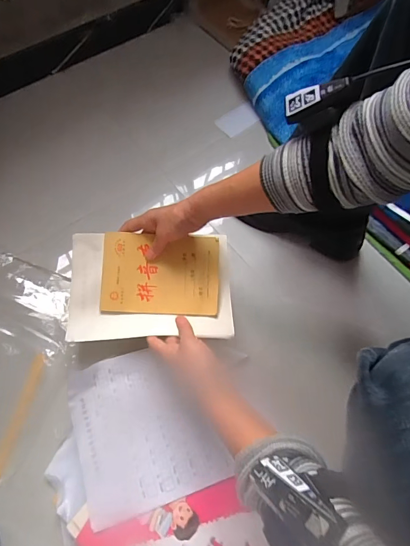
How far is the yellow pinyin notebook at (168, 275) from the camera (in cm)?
58.1
